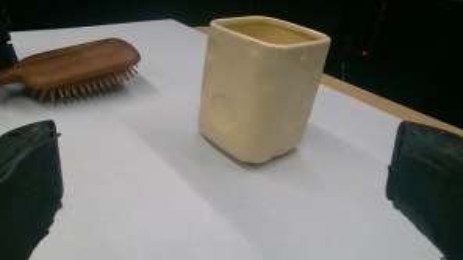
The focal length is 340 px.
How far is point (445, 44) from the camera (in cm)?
134.7
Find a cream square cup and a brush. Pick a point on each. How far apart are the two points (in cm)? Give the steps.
Cream square cup: at (266, 54), depth: about 24.3 cm
Brush: at (66, 74), depth: about 35.1 cm
Difference in the image plane: about 18.4 cm
Depth difference = 35.1 - 24.3 = 10.8 cm
Total distance = sqrt(difference in the image plane^2 + depth difference^2) = sqrt(18.4^2 + 10.8^2) = 21.3 cm
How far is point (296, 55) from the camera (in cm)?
25.0
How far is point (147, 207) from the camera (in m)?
0.243
